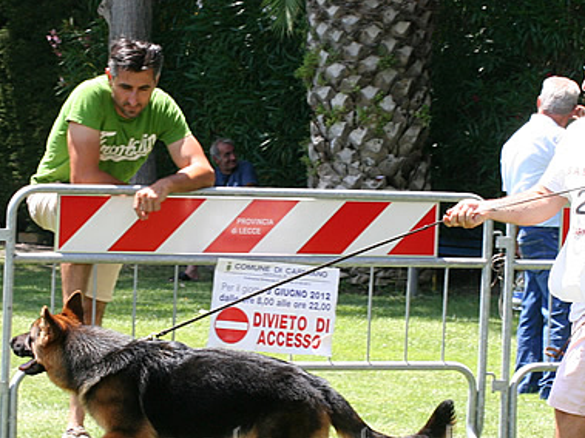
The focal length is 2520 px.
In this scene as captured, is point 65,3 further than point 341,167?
Yes

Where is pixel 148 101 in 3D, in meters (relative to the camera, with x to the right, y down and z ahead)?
(-0.72, -0.59, 12.58)

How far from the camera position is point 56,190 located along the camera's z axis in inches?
479

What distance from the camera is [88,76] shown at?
35459 mm

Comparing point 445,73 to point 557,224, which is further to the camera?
point 445,73

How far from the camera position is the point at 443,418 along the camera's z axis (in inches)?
428

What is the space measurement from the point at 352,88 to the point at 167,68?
7196 millimetres

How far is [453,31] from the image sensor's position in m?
32.3

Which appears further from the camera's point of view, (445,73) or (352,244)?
(445,73)

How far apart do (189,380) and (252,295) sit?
144 cm

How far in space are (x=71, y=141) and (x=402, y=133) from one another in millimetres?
16883

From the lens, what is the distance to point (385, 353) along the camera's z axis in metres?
19.8

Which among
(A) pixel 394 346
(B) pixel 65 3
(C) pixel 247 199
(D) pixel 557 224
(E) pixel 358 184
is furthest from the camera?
(B) pixel 65 3

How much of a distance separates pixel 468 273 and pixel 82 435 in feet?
66.2

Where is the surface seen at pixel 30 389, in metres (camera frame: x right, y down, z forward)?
(-1.75, 1.14, 16.78)

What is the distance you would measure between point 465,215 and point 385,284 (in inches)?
746

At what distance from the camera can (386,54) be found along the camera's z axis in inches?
1128

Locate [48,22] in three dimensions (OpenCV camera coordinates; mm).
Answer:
(-3660, -2953, 37909)

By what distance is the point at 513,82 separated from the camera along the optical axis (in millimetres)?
30788

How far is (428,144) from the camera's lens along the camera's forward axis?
3112cm

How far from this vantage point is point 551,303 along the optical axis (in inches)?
621

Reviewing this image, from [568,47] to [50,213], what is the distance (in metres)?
18.4

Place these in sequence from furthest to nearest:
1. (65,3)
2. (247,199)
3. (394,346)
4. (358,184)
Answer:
1. (65,3)
2. (358,184)
3. (394,346)
4. (247,199)
